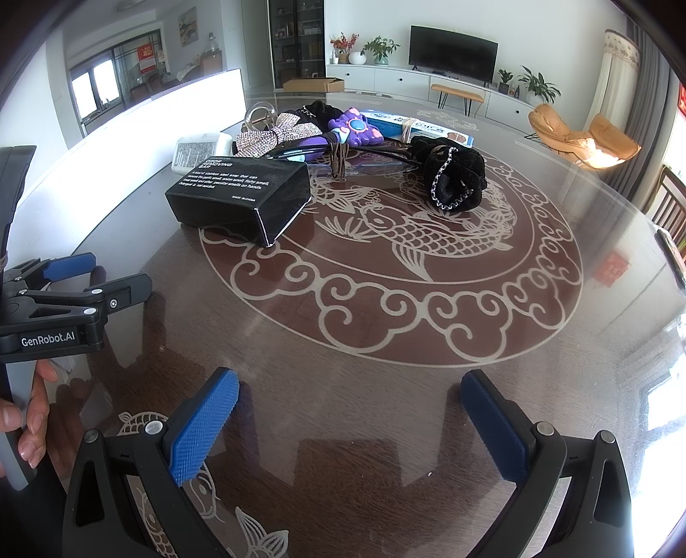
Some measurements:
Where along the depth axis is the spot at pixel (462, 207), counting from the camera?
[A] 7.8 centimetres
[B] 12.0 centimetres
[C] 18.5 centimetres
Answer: C
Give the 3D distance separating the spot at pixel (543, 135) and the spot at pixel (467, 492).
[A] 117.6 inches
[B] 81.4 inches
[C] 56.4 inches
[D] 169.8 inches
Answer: B
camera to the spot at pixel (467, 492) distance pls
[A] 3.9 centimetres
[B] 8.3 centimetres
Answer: B
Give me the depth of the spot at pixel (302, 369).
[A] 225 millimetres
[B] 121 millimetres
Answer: B
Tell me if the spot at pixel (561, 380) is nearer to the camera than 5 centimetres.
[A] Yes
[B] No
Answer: B
